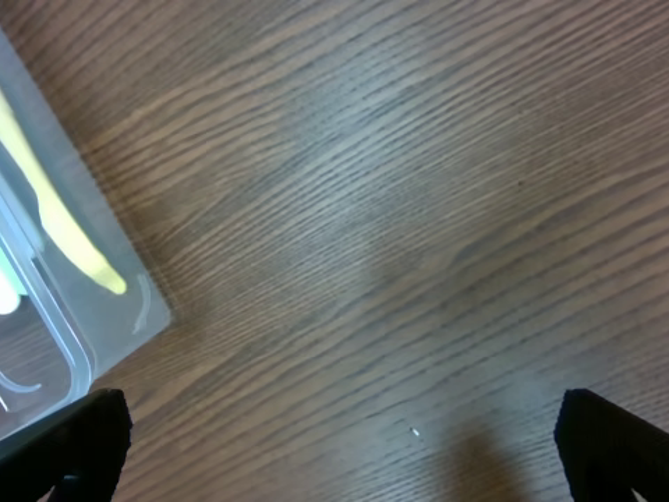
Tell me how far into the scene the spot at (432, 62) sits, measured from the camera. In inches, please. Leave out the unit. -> 9.7
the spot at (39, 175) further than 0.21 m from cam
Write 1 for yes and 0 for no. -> 1
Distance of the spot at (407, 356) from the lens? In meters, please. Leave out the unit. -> 0.272
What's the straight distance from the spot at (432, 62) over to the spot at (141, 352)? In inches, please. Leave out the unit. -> 10.2
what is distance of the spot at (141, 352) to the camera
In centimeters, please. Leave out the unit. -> 30.7
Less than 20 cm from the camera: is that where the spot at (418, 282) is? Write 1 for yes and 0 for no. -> 0
